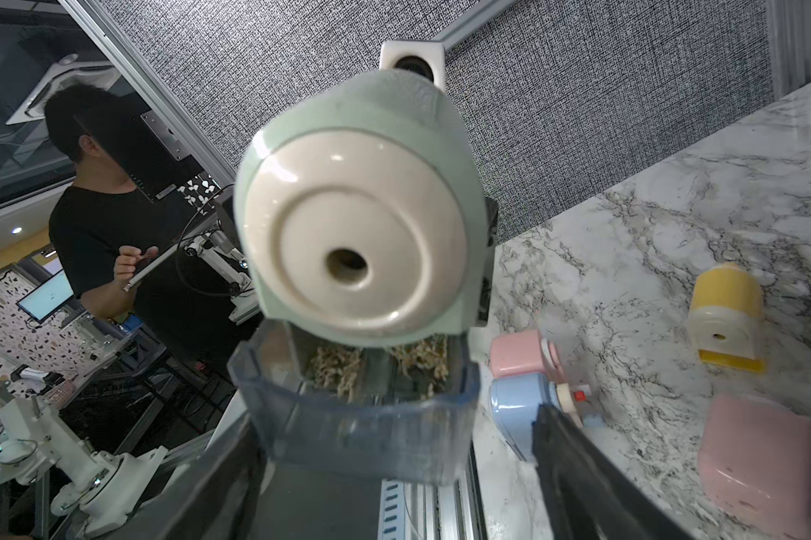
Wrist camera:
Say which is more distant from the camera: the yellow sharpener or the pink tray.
That would be the yellow sharpener.
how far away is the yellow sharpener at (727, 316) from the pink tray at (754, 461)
Roughly 116 mm in a straight line.
